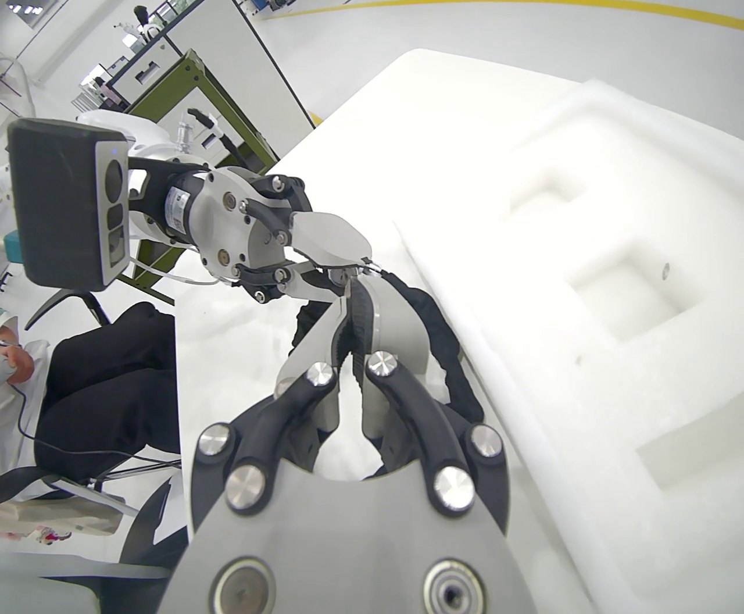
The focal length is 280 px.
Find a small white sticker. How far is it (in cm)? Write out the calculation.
Position in the image: (176, 199)
Endpoints: (174, 229), (179, 189)
Apparent span = √((179 − 174)² + (229 − 189)²) = 40 px
Real span ≈ 2.8 cm
Distance from the camera = focal length × real span / apparent span = 280 × 2.8 / 40 = 19.6 cm
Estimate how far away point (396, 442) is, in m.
0.082
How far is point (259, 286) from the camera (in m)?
0.194
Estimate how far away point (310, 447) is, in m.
0.084
